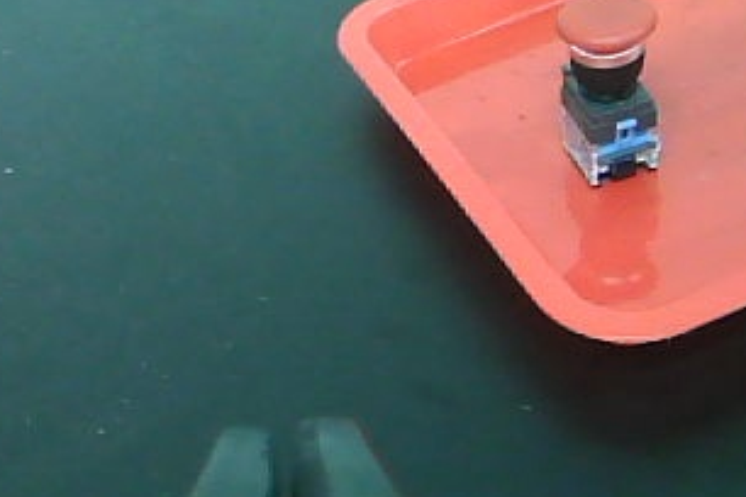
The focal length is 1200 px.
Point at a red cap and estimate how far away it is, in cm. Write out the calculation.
Position in the image: (610, 20)
Endpoints: (557, 21), (657, 21)
Span in pixels = 657 - 557 = 100 px
Actual span ≈ 3.7 cm
Distance from the camera = focal length · actual span / span in pixels = 1200 · 3.7 / 100 = 44.4 cm
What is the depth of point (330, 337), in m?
0.479
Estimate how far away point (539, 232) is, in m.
0.497
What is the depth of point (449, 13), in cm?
60.3
